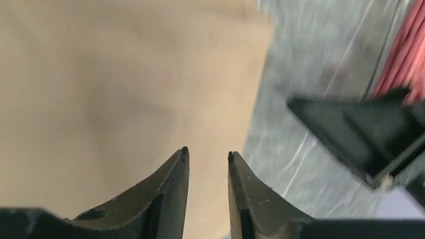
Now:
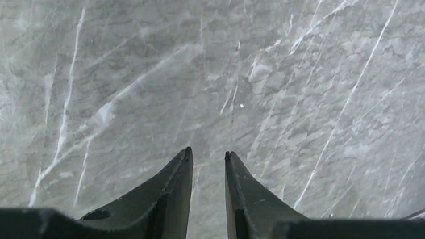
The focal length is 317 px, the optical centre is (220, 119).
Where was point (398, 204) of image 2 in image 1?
out of view
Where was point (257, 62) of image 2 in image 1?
out of view
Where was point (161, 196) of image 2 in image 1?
on the gripper
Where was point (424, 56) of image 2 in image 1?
hidden
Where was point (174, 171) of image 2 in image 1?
on the gripper
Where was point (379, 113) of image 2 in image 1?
out of view
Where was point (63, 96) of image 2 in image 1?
out of view
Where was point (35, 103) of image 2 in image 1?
out of view
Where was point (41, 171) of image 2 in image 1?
out of view
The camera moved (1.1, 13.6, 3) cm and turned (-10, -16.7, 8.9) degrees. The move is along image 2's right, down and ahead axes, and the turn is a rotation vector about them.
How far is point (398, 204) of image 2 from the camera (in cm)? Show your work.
Same point in image 1: out of view, so can't triangulate
Depth by eye ≈ 52.9 cm
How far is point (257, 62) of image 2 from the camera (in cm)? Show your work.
Same point in image 1: out of view, so can't triangulate
Depth by eye ≈ 28.5 cm
